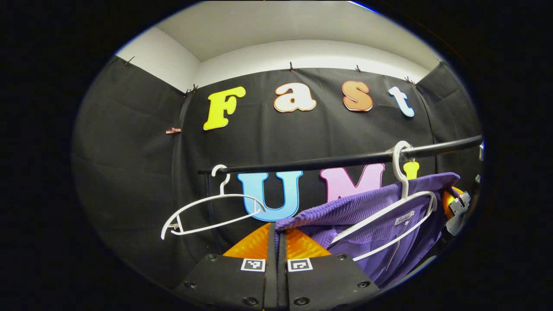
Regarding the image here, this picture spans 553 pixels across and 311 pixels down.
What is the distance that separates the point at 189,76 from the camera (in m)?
1.10

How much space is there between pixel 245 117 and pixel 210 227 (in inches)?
25.77

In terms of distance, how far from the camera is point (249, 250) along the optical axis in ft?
0.26

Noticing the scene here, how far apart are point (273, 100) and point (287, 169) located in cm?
64.8

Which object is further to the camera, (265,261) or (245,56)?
(245,56)

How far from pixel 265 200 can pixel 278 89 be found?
0.73m

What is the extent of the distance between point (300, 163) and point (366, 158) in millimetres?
102

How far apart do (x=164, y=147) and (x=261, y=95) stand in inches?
29.64

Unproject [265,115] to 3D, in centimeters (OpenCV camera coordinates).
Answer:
(-6.3, -26.7, 73.1)

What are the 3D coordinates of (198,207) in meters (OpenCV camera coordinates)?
(-0.505, 0.368, 0.746)

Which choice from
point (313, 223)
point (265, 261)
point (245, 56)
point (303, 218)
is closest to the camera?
point (265, 261)

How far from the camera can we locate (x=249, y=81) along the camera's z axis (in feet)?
2.62

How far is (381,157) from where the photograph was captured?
0.15 metres

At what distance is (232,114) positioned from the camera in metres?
0.76

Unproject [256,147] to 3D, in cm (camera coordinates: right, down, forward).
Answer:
(-10.5, -6.8, 71.9)

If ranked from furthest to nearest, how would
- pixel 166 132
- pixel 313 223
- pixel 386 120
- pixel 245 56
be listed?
pixel 245 56 > pixel 166 132 > pixel 386 120 > pixel 313 223

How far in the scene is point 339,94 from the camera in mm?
676

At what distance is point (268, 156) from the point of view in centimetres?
70.2

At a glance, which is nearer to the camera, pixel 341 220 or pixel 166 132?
pixel 341 220

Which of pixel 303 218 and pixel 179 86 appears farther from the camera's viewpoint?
pixel 179 86

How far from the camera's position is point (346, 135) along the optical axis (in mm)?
646

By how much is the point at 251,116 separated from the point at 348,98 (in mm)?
584

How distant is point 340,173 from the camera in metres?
0.61
